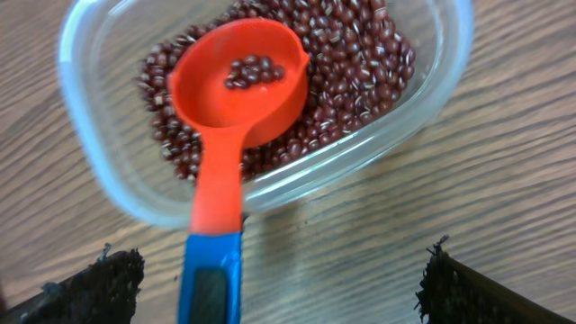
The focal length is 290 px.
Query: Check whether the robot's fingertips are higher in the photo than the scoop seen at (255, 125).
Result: no
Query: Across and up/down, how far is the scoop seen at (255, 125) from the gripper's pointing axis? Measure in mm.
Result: left: 13mm, up: 35mm
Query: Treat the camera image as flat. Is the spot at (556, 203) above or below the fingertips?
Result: above
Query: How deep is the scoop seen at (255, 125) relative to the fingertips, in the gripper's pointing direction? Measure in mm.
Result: 42mm
